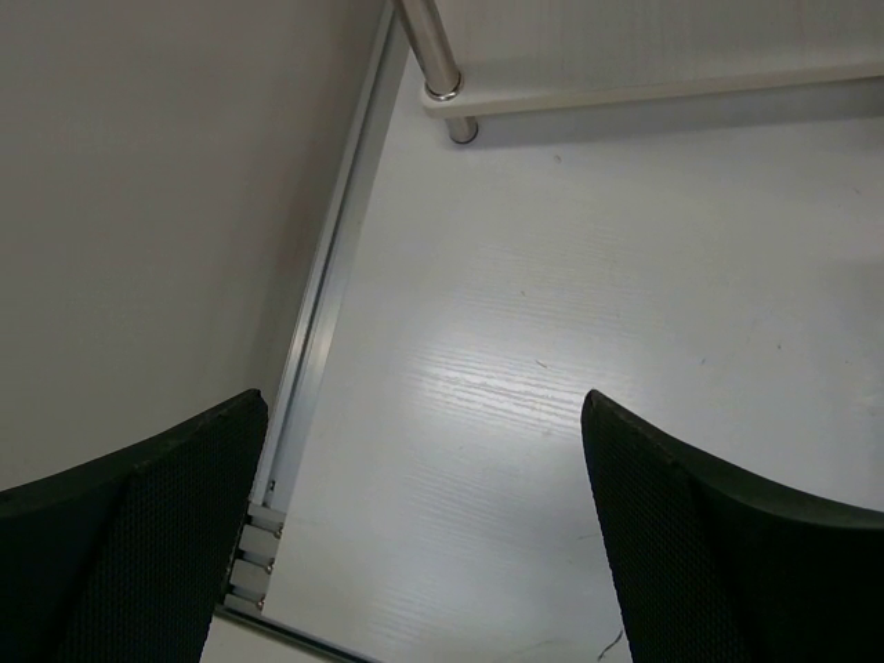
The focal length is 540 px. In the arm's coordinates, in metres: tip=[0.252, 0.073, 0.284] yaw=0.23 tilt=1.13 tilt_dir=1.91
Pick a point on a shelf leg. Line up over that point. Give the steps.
Shelf leg: at (437, 62)
Spot straight below the gripper: (518, 440)
Gap right in the image ≈ -0.040 m
Gap up in the image ≈ 0.257 m
Image right, in the arm's axes = (cos(yaw), sin(yaw)) = (cos(0.23), sin(0.23)) = (0.974, 0.228)
Image up, in the arm's axes = (-sin(yaw), cos(yaw)) = (-0.228, 0.974)
Move = gap right * image right + gap up * image up = -0.040 * (0.974, 0.228) + 0.257 * (-0.228, 0.974) = (-0.098, 0.241) m
Goal = tip + move = (0.252, 0.073) + (-0.098, 0.241) = (0.154, 0.314) m
Length of the move = sqrt((-0.098)^2 + 0.241^2) = 0.260 m
Already lined up (within 0.02 m)? 0.260 >= 0.02, so no
